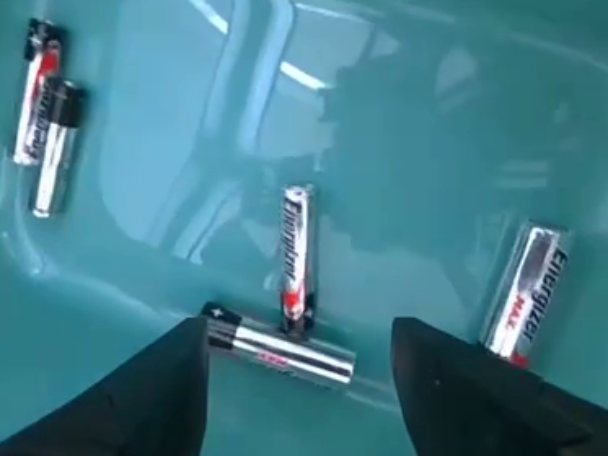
Question: How far does the camera sit from point (530, 158) (cm)?
Answer: 14.9 cm

Question: Quick one: depth of point (119, 103) (cm)?
Answer: 15.9 cm

Question: Along the viewing direction, how far away is point (374, 67) (cm)?
Answer: 14.8 cm

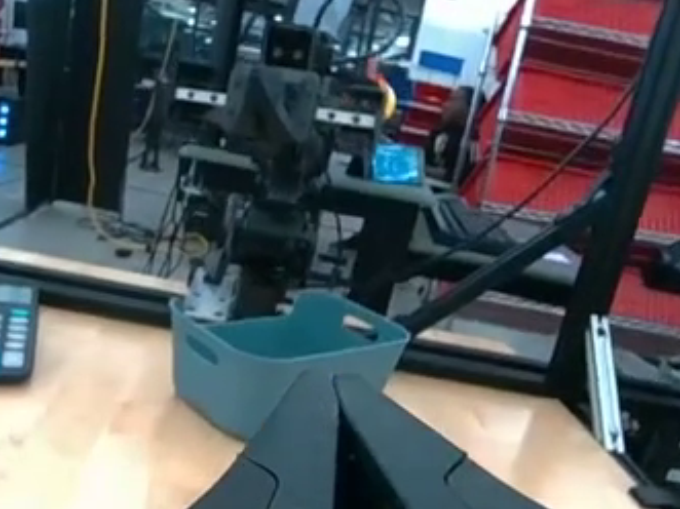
Question: How far does the camera sit from point (366, 440) (cm)?
Answer: 8.6 cm

Question: Quick one: depth of point (547, 9) (cm)?
Answer: 223.8 cm

Question: Along the viewing direction, how far away is point (173, 319) (cm)?
Answer: 55.7 cm

